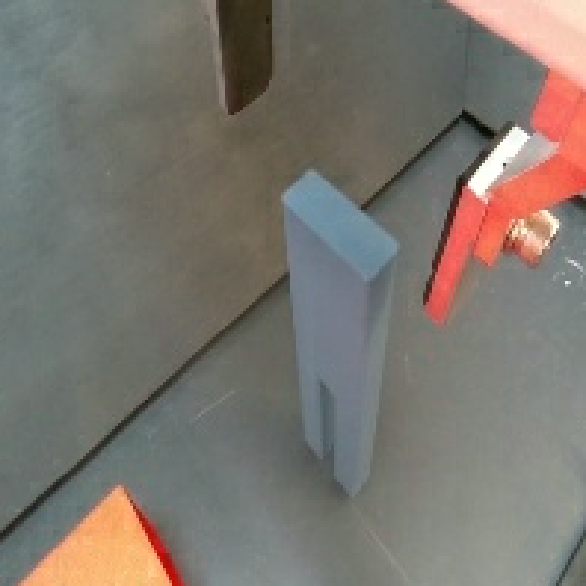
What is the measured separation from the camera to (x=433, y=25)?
376 mm

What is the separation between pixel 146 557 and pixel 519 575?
7.27 inches

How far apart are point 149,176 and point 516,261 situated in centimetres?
25.5

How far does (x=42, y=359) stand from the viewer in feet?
0.86

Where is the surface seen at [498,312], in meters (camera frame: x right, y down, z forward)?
(0.139, 0.010, 0.310)

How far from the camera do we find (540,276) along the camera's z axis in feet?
1.05

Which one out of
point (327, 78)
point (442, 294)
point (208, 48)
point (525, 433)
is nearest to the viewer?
point (442, 294)

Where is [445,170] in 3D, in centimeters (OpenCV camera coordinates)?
(12.5, -7.6, 37.6)

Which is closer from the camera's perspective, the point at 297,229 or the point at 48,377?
the point at 297,229

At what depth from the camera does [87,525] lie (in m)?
0.21

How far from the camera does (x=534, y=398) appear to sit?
11.06 inches

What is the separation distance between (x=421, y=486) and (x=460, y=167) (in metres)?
0.21

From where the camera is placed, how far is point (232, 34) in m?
0.13

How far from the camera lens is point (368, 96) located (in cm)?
35.0

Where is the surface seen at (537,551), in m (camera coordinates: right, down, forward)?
(0.129, 0.102, 0.242)

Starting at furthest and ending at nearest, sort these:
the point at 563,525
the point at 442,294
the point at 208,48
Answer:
the point at 208,48 → the point at 563,525 → the point at 442,294

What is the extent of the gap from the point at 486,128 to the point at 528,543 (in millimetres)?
256

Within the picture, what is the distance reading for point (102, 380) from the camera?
0.28m

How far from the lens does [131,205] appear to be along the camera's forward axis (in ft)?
0.91

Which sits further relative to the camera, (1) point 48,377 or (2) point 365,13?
(2) point 365,13

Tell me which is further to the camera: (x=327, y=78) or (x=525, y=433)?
(x=327, y=78)

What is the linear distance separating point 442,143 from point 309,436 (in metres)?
0.23

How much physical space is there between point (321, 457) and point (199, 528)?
73 millimetres
